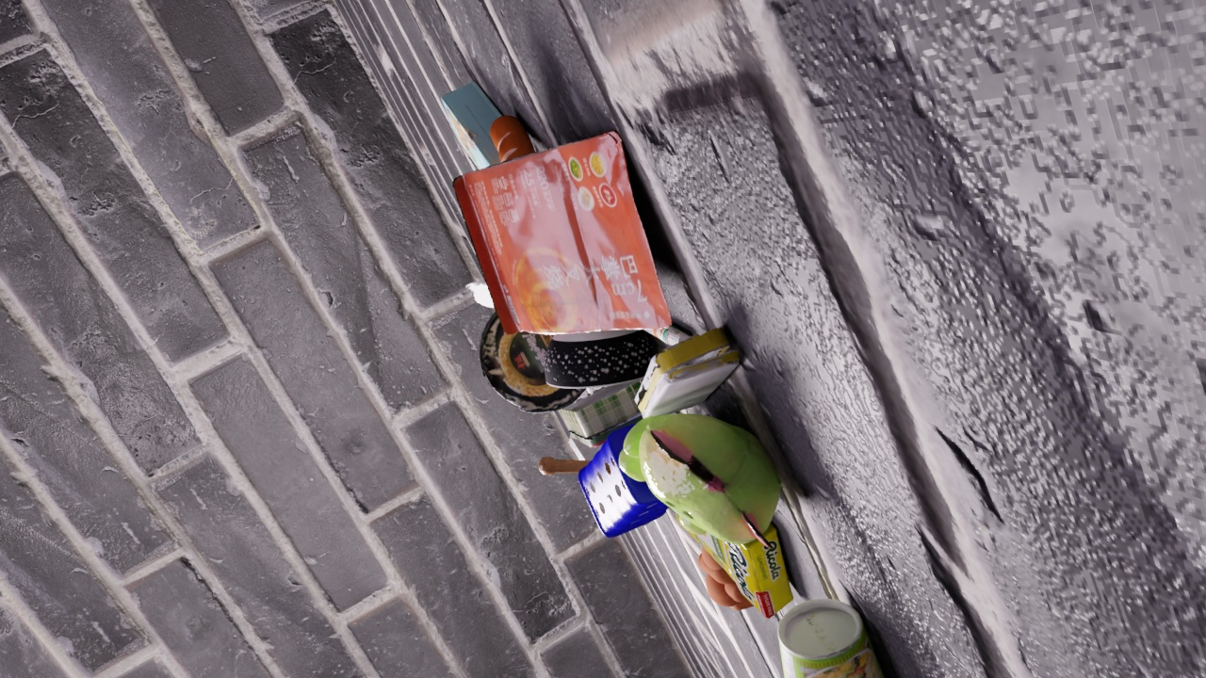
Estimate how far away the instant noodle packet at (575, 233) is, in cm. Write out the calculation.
Opposite edges: (538, 152), (589, 332)
Real span ≈ 16.4 cm
Apparent span = √((589 − 538)² + (332 − 152)²) = 187 px
Focal length ≈ 860 px
Depth = focal length × real span / apparent span = 860 × 16.4 / 187 = 75.4 cm
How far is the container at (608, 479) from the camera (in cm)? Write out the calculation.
Opposite edges: (613, 431), (648, 523)
Real span ≈ 10.4 cm
Apparent span = √((648 − 613)² + (523 − 431)²) = 98 px
Depth = focal length × real span / apparent span = 860 × 10.4 / 98 = 91.3 cm
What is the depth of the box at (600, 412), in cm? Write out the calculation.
Opposite edges: (559, 416), (640, 383)
Real span ≈ 10.2 cm
Apparent span = √((640 − 559)² + (416 − 383)²) = 87 px
Depth = focal length × real span / apparent span = 860 × 10.2 / 87 = 100.8 cm
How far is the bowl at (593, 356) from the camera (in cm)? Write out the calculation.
Opposite edges: (542, 363), (659, 350)
Real span ≈ 12.5 cm
Apparent span = √((659 − 542)² + (363 − 350)²) = 118 px
Depth = focal length × real span / apparent span = 860 × 12.5 / 118 = 91.1 cm
